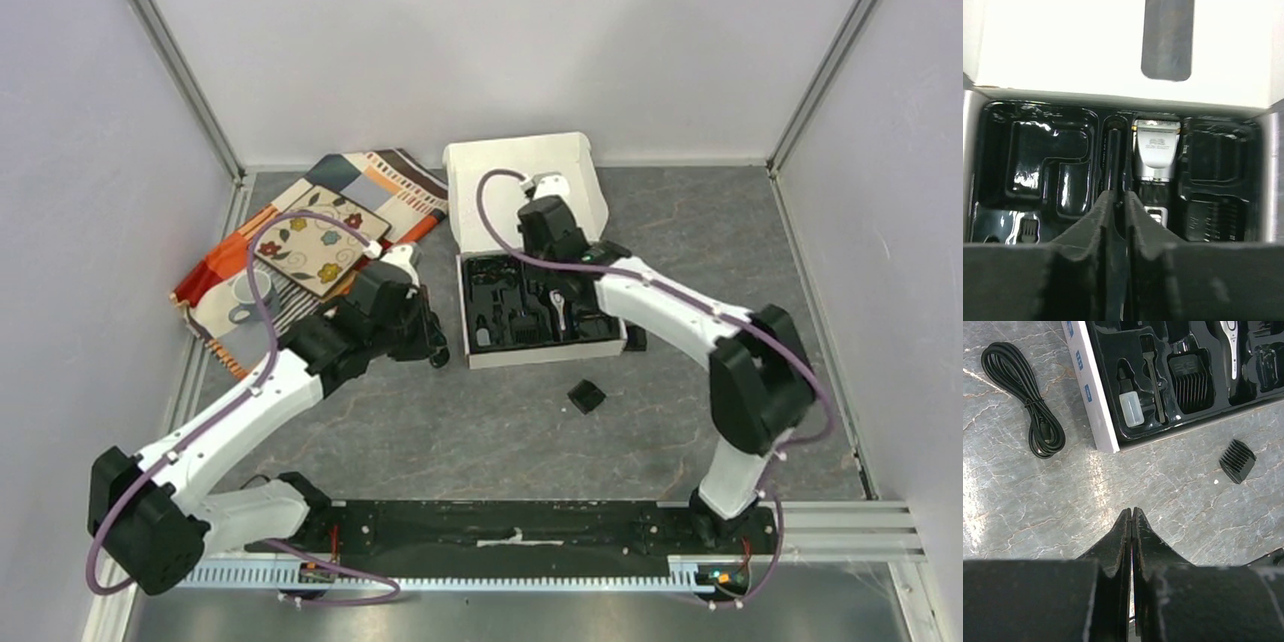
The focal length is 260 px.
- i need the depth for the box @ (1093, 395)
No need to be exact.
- Close to 24cm.
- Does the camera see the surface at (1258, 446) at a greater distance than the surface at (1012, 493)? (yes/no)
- Yes
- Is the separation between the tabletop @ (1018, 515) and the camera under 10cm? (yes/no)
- No
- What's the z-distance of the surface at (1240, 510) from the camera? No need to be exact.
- It's about 39cm away.
